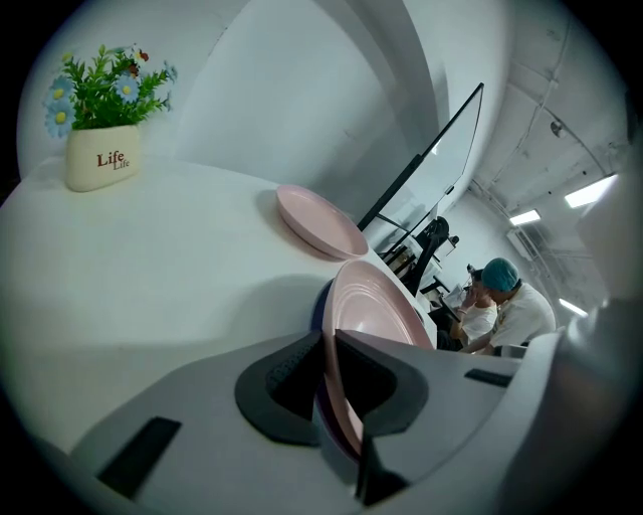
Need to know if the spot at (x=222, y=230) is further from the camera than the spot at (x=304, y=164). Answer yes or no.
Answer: No.
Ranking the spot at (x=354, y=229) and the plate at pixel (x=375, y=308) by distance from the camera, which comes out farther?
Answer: I'd go with the spot at (x=354, y=229).
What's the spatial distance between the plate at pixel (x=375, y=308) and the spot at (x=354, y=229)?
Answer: Approximately 0.293 meters.
